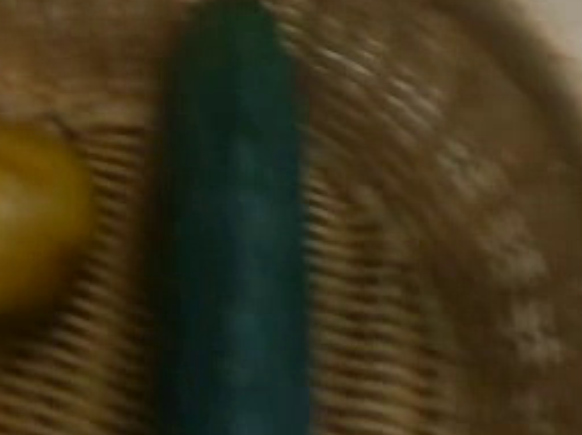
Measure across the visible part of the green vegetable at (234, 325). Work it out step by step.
True size ~ 3.5 cm
Edge pixels: (158, 324), (307, 327)
Size in pixels = sqrt((307 - 158)**2 + (327 - 324)**2) = 149 px
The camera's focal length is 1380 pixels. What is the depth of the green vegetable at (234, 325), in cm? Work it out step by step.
Distance from the camera = focal length * true size / size in pixels = 1380 * 3.5 / 149 = 32.4 cm
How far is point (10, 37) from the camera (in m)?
0.379
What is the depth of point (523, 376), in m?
0.326
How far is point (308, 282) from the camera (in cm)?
33.6
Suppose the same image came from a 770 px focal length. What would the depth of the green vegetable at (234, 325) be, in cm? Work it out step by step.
Distance from the camera = focal length * true size / size in pixels = 770 * 3.5 / 149 = 18.1 cm
